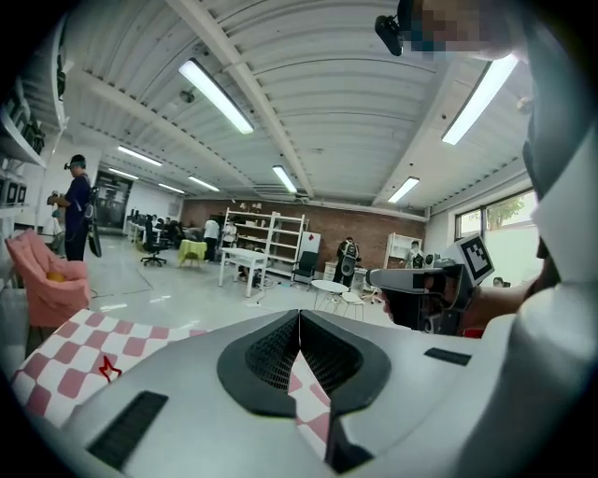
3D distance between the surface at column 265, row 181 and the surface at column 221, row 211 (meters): 2.17
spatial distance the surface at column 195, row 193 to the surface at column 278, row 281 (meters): 4.99
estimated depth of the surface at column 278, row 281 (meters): 3.67
